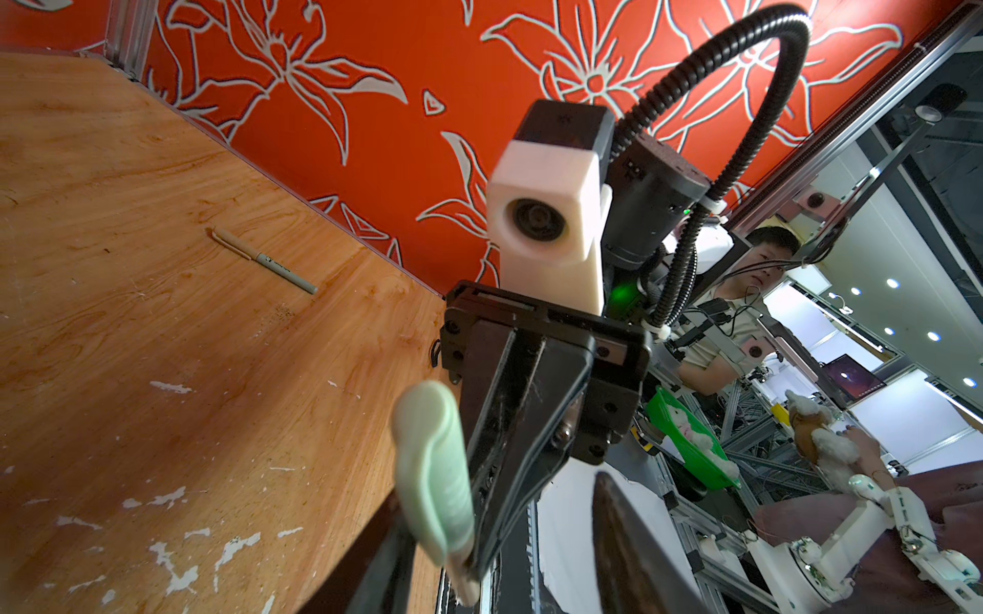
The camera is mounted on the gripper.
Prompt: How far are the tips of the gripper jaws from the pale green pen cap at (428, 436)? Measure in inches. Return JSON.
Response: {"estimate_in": 1.7}

